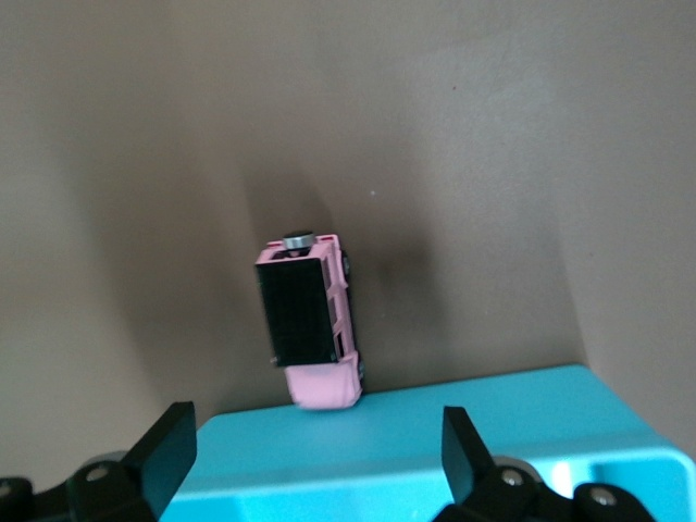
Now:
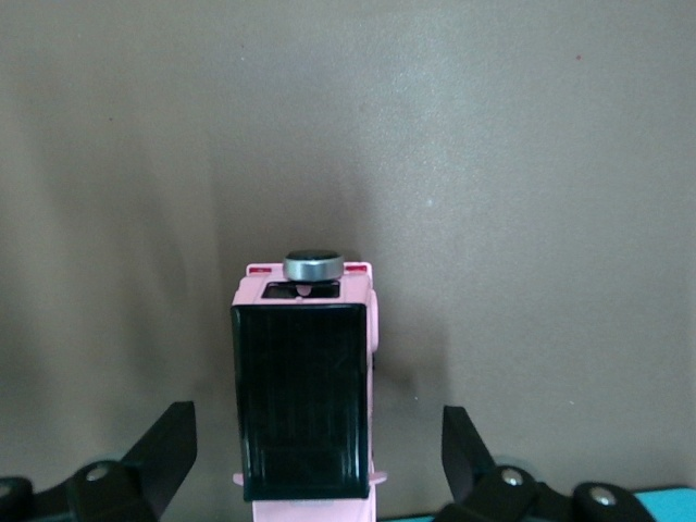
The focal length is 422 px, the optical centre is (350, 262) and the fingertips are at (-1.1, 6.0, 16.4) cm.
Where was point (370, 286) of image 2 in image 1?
[334, 247]
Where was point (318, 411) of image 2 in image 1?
[304, 316]
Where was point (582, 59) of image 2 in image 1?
[457, 88]
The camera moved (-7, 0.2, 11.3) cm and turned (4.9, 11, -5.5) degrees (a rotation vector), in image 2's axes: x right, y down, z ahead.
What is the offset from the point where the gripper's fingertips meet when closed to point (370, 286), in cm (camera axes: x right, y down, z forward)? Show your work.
In image 1: (334, 247)
Lens distortion: small
Without the rotation = (334, 247) rotated by (-4.9, -11, 5.5) degrees = (251, 278)
Shift in x = 251 - 370 = -119 px
Pixels from centre = 251 - 350 = -99 px
Depth = (focal length * move right - pixels from centre * move ahead) / shift = (422 * (-7) - (-99) * 11.3) / (-119) = (-2954 - (-1118.7)) / (-119) = -1835.3 / (-119) = 15.4 cm
Right of the camera = (x - centre x) * depth / focal length = (370 - 350) * 15.4 / 422 = 0.7 cm
Down from the camera = (y - centre y) * depth / focal length = (286 - 262) * 15.4 / 422 = 0.9 cm
From the fingertips = (right, down, depth) - fingertips = (0.7, 0.9, 15.4) - (-1.1, 6.0, 16.4) = (1.8, -5.1, -1.0) cm
Would the fingertips close on that exact spot? no
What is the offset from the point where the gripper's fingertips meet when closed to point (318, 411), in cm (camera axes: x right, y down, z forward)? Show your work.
In image 1: (304, 316)
Lens distortion: small
Without the rotation = (304, 316) rotated by (-4.9, -11, 5.5) degrees = (211, 347)
Shift in x = 211 - 318 = -107 px
Pixels from centre = 211 - 350 = -139 px
Depth = (focal length * move right - pixels from centre * move ahead) / shift = (422 * (-7) - (-139) * 11.3) / (-107) = (-2954 - (-1570.7)) / (-107) = -1383.3 / (-107) = 12.9 cm
Right of the camera = (x - centre x) * depth / focal length = (318 - 350) * 12.9 / 422 = -1.0 cm
Down from the camera = (y - centre y) * depth / focal length = (411 - 262) * 12.9 / 422 = 4.6 cm
From the fingertips = (right, down, depth) - fingertips = (-1.0, 4.6, 12.9) - (-1.1, 6.0, 16.4) = (0.1, -1.4, -3.5) cm
Would the fingertips close on that exact spot? maybe
